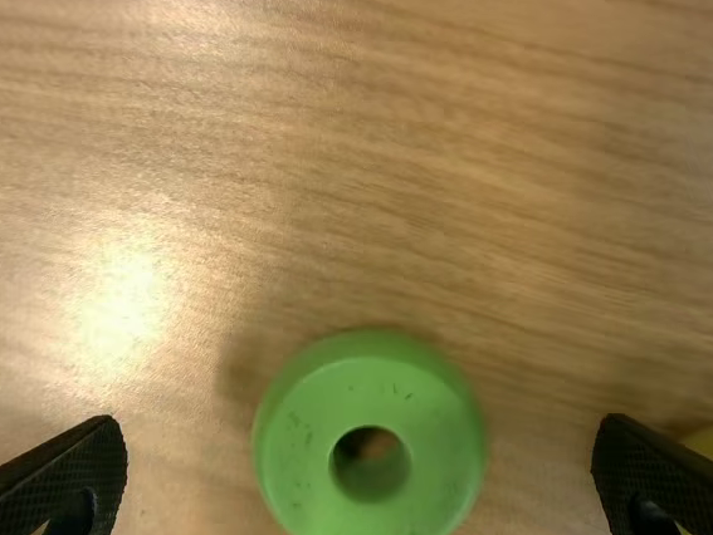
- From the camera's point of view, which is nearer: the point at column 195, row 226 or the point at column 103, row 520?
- The point at column 103, row 520.
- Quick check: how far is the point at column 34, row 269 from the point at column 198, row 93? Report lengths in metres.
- About 0.06 m, straight-line.
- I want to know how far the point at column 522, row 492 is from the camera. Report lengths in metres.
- Somewhere near 0.12 m.
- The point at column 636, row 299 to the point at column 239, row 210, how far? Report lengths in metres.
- About 0.10 m apart.
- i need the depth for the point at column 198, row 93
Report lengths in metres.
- About 0.12 m from the camera.
